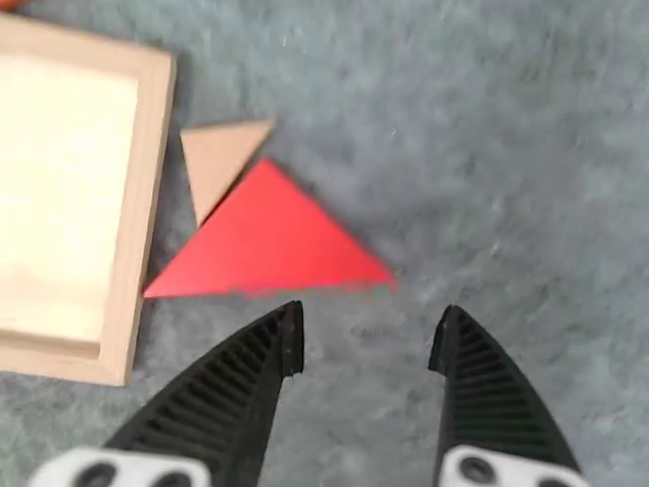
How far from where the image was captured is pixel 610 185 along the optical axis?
19.5 cm

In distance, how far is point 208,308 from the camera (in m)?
0.185

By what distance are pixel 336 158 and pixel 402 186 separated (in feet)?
0.096

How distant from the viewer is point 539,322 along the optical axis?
0.659ft

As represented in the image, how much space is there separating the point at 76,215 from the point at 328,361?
0.113 meters

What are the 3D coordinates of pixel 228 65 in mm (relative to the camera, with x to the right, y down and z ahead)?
(-40, -67, 173)

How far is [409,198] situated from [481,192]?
0.030 m

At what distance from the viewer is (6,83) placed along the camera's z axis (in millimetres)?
163

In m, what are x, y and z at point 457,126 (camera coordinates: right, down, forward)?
(0.049, -0.047, 0.185)

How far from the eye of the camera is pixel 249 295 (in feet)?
0.611

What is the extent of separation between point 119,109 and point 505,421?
161 mm

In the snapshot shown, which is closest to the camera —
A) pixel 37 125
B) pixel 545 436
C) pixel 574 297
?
pixel 545 436

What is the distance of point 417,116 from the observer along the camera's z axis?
0.183 meters

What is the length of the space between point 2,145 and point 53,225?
0.033 metres

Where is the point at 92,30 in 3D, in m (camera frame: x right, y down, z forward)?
(-0.088, -0.078, 0.167)

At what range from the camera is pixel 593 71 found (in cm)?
18.8

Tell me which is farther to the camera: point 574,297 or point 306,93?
point 574,297

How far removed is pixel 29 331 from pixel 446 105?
184 mm

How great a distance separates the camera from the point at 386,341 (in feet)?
0.638

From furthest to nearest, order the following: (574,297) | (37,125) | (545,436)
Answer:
(574,297) > (37,125) > (545,436)

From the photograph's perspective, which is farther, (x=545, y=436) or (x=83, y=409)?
(x=83, y=409)

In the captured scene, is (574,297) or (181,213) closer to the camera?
(181,213)

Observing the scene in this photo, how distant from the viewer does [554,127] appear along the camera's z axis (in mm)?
189
